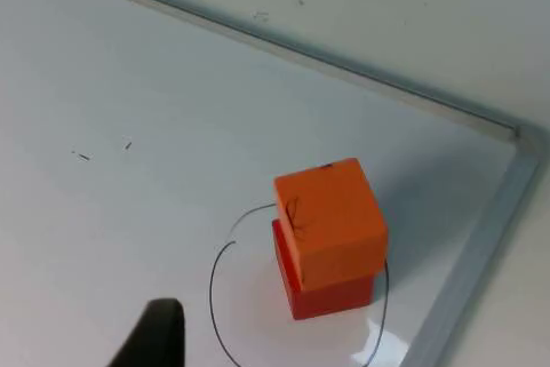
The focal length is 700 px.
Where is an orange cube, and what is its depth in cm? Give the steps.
Position in the image: (334, 226)
Edges: (318, 166), (347, 280)
Apparent size = √((347 − 318)² + (280 − 166)²) = 118 px
Actual size ≈ 6.9 cm
Depth = focal length × actual size ÷ apparent size = 700 × 6.9 ÷ 118 = 40.9 cm
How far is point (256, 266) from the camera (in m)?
0.481
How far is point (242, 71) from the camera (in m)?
0.587
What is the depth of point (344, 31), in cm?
60.8
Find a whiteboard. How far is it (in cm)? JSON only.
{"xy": [65, 137], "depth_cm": 57.1}
